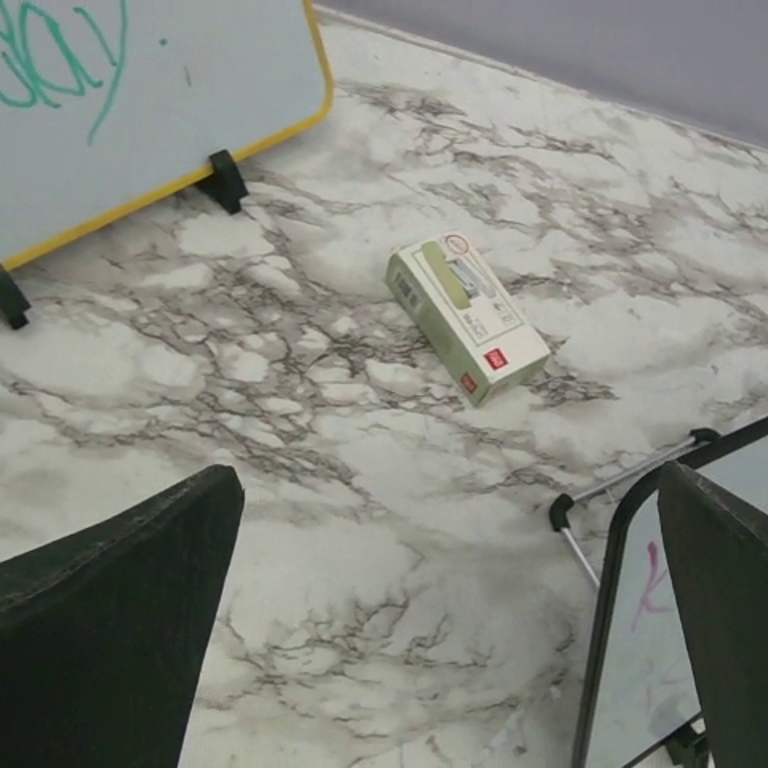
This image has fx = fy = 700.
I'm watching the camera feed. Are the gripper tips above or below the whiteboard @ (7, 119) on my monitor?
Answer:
Below
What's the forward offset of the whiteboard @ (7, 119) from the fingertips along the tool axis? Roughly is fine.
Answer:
Around 0.25 m
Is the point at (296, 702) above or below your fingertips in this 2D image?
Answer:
Below
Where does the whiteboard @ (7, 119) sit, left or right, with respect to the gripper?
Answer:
Left
